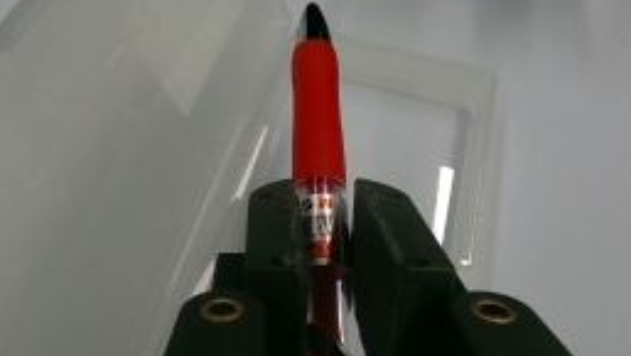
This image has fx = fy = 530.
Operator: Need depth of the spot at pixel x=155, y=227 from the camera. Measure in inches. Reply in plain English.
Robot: That's 5.8 inches.
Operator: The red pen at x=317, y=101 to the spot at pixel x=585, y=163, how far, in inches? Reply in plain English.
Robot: I'd say 4.9 inches.
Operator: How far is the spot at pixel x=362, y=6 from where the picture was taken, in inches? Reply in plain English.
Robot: It's 9.0 inches away.
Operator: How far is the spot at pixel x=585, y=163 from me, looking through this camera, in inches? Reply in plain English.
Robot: The depth is 7.6 inches.
